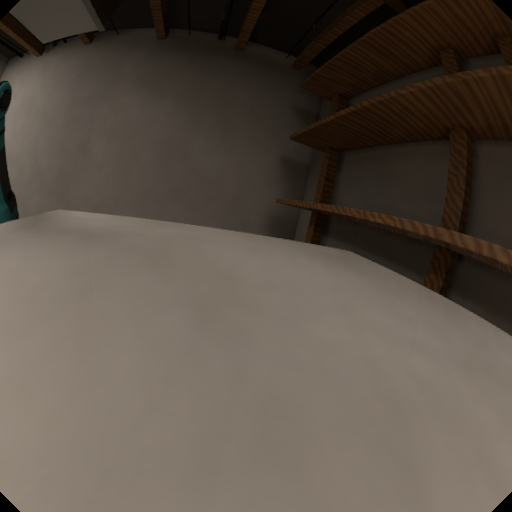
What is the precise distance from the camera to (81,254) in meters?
0.229

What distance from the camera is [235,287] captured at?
25.7 cm

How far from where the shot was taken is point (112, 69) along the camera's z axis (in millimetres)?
1211

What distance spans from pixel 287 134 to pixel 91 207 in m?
2.198

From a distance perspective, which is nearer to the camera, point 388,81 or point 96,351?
point 96,351

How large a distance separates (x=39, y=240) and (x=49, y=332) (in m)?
0.275

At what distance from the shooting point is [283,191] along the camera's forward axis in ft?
7.058

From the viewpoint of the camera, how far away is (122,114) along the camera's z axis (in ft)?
4.771

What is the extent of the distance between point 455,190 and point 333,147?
1.177m

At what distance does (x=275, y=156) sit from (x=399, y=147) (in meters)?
1.281

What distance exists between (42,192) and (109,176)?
0.955m

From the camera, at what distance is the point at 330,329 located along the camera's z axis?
198 millimetres

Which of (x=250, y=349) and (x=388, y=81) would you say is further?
(x=388, y=81)

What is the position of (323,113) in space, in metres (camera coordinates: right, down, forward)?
(0.764, -1.612, 1.907)

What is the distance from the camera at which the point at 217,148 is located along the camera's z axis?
1.843 meters

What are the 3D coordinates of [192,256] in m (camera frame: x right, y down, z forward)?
(-0.106, 0.001, 0.339)

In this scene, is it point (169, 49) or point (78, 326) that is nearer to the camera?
point (78, 326)

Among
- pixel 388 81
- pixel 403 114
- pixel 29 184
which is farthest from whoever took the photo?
pixel 29 184

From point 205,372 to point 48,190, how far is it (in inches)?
106.31

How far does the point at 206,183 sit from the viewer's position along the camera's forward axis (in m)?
1.922

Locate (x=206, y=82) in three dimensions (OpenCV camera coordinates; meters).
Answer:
(-0.504, -1.767, 1.580)

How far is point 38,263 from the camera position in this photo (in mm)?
163

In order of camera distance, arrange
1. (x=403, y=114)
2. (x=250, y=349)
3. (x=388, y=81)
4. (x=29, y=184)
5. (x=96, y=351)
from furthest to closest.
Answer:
(x=29, y=184) > (x=388, y=81) > (x=403, y=114) > (x=250, y=349) > (x=96, y=351)
